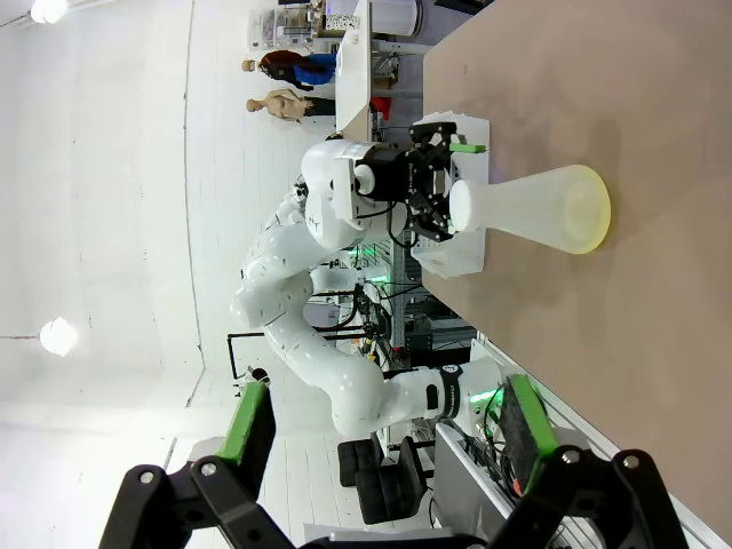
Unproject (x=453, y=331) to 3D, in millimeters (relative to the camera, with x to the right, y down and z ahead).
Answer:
(469, 272, 2246)

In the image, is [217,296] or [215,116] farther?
[217,296]

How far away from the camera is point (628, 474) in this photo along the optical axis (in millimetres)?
83

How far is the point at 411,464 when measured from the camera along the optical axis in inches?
102.79

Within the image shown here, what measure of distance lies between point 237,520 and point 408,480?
2910mm

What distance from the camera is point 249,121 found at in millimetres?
4558

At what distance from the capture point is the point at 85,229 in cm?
440.3

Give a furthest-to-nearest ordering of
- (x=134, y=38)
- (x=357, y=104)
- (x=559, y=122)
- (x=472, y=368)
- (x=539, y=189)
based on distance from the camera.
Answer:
1. (x=134, y=38)
2. (x=357, y=104)
3. (x=472, y=368)
4. (x=559, y=122)
5. (x=539, y=189)

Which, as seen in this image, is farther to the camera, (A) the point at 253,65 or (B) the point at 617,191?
(A) the point at 253,65

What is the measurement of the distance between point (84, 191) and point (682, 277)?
223.21 inches

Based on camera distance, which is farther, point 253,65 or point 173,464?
point 253,65

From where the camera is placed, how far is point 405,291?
2064 mm

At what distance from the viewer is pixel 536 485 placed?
0.275 feet

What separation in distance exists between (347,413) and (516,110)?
67.1cm

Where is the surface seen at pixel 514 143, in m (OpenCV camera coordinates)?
(0.223, -0.212, 0.587)

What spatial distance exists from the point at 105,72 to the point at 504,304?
5524 mm

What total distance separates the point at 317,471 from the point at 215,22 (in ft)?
16.788

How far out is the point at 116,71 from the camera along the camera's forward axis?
13.189 feet

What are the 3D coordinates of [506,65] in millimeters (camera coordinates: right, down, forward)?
(219, -343, 574)

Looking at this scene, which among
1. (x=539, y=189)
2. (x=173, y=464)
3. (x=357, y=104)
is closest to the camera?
(x=539, y=189)

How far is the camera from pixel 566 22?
16.35 inches

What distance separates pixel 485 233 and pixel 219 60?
4.843 metres

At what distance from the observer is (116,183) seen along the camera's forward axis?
4369mm
